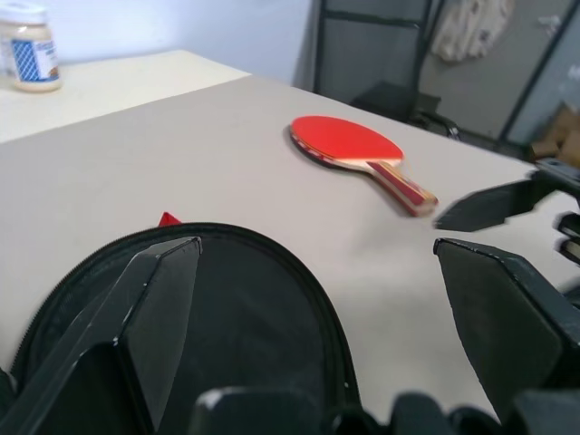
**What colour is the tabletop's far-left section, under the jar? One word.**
Cream

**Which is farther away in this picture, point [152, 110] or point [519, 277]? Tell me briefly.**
In this photo, of point [152, 110] and point [519, 277], the more distant one is point [152, 110].

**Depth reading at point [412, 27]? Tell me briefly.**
Point [412, 27] lies at roughly 109.8 cm from the camera.

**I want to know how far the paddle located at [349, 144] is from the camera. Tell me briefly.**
The depth of the paddle located at [349, 144] is 46.8 cm.

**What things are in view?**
A table tennis paddle, a round black object, a jar and a small red item partly hidden are on the table, with a chair and a hanging garment behind.

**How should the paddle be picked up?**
Grip it across its handle and lift it gently, keeping the rubber face clear of the jaws.

